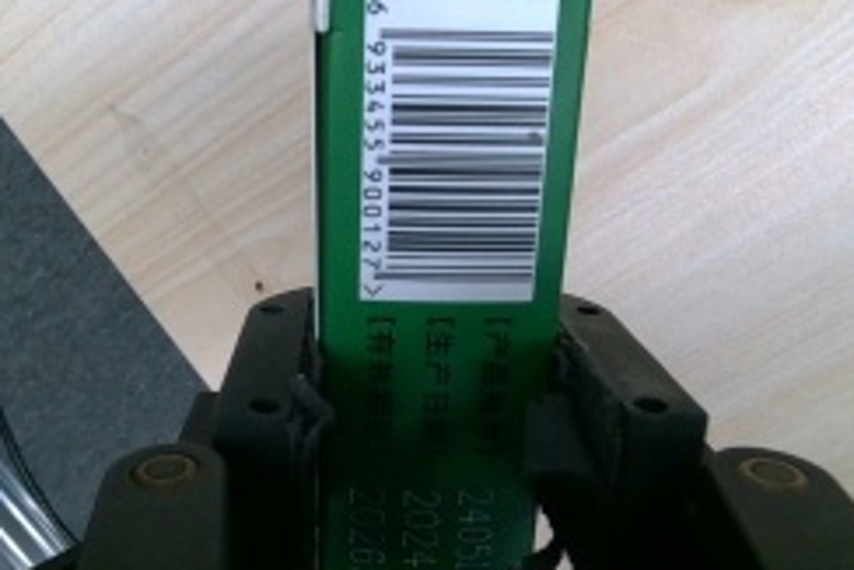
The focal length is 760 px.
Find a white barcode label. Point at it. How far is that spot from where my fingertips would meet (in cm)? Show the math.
Where the fingertips would meet: at (425, 358), depth ≈ 11.2 cm
White barcode label: at (456, 47), depth ≈ 8.0 cm
Forward = object depth − fingertip depth = 8.0 − 11.2 = -3.2 cm
Right of the fingertips ≈ 0.0 cm
Down from the fingertips ≈ -3.5 cm
Straight-line distance = √(forward² + right² + down²) = √((-3.2)² + 0.0² + (-3.5)²) = 4.7 cm
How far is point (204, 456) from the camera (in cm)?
7.3
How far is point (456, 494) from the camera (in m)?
0.10
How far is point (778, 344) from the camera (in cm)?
22.4
